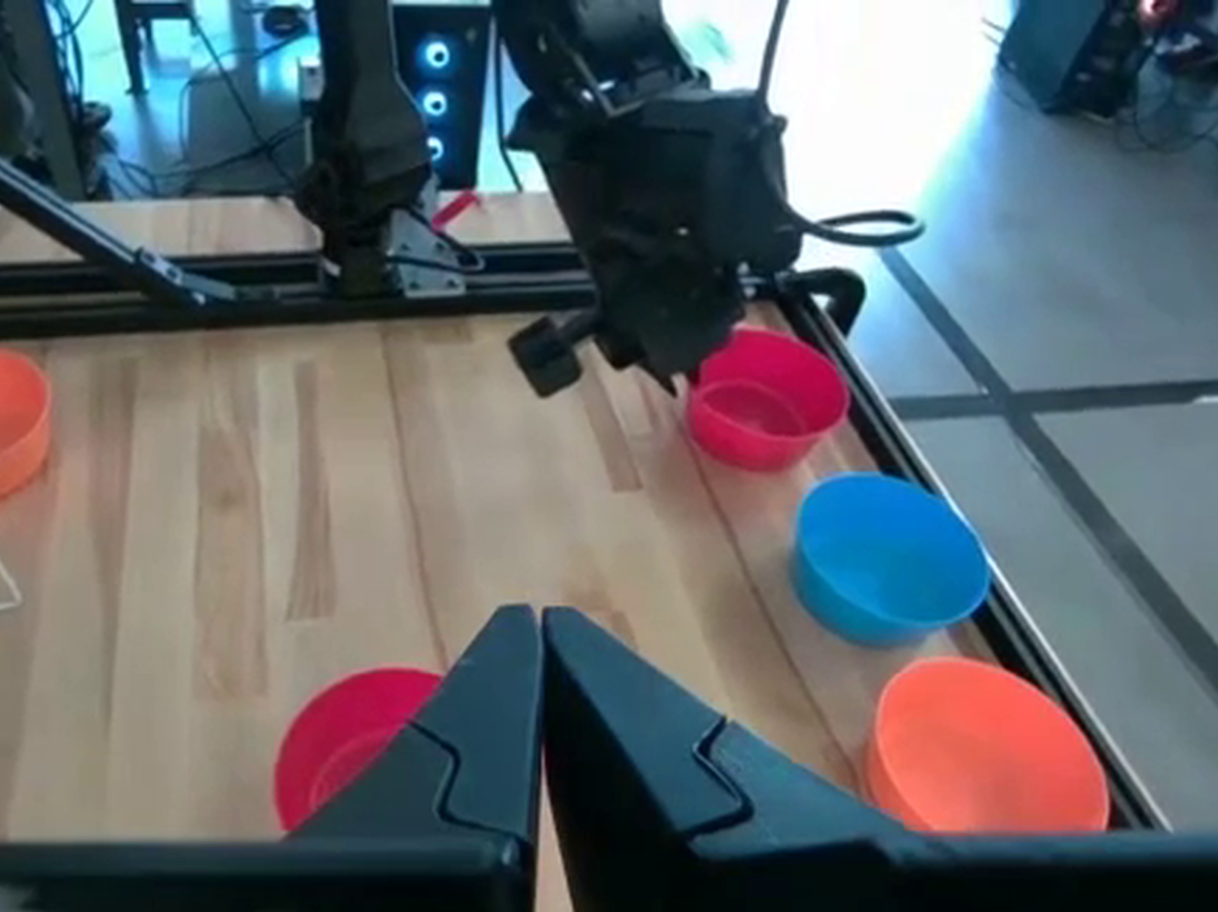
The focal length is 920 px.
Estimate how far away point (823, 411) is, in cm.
67.6
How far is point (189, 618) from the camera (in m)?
0.550
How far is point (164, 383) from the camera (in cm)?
68.3
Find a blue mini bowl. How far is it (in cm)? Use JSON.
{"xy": [891, 562], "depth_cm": 60.6}
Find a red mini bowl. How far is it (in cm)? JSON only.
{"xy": [767, 397], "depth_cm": 71.2}
